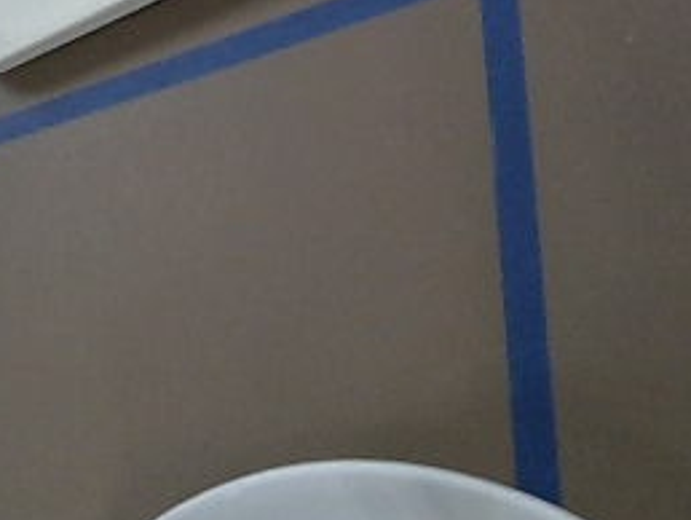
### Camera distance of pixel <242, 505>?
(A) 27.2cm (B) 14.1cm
A

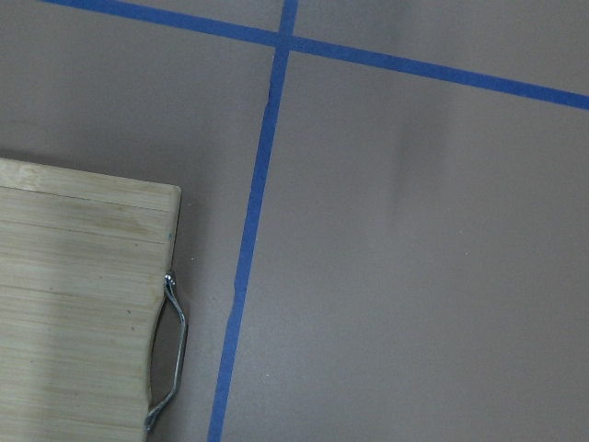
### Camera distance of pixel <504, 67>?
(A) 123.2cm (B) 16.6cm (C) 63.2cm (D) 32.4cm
D

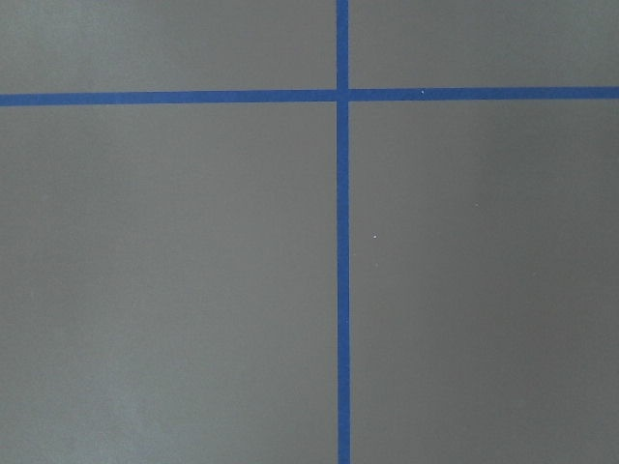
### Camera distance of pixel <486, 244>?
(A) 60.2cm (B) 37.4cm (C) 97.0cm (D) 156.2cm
B

